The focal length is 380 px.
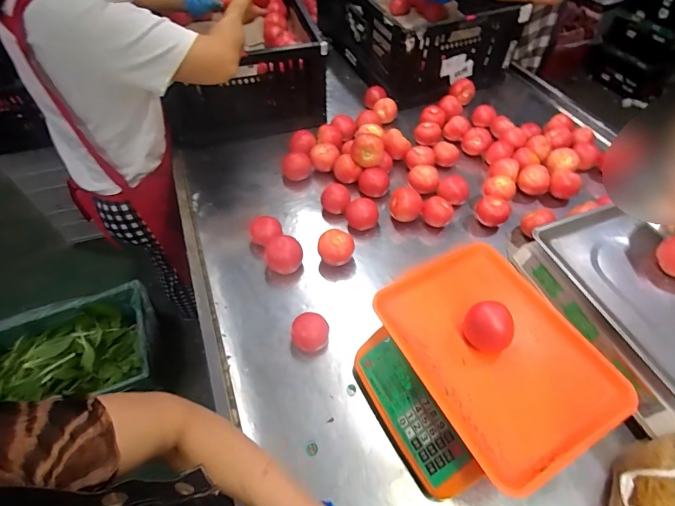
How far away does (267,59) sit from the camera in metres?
0.871

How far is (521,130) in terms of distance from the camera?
92.6 centimetres

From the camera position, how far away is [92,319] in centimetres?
142.1

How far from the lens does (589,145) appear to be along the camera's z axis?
35.85 inches

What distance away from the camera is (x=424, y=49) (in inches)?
38.53

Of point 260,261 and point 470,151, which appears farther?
point 470,151

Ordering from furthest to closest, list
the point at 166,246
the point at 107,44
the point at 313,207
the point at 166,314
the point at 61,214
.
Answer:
the point at 61,214 → the point at 166,314 → the point at 166,246 → the point at 313,207 → the point at 107,44

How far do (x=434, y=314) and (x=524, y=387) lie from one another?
145 millimetres

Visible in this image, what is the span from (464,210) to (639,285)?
13.34 inches

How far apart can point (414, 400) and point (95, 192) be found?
868 millimetres

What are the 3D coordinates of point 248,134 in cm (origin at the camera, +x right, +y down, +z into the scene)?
(-24.3, -32.4, 102.8)

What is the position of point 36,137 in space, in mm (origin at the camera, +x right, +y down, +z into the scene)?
(-1093, -421, 1371)

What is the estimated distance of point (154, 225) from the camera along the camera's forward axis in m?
0.993

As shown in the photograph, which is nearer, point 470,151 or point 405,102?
point 470,151

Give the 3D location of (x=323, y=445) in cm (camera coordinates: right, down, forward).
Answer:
(-2.0, 27.8, 55.4)

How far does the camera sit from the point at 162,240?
1039 mm

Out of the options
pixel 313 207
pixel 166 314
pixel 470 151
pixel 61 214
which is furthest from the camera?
pixel 61 214

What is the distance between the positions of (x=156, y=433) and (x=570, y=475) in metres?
0.543

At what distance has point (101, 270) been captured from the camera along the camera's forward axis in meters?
1.870

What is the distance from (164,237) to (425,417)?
32.51 inches

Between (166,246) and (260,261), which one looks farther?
(166,246)

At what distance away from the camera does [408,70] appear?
1.040 m

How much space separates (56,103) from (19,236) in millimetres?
1616
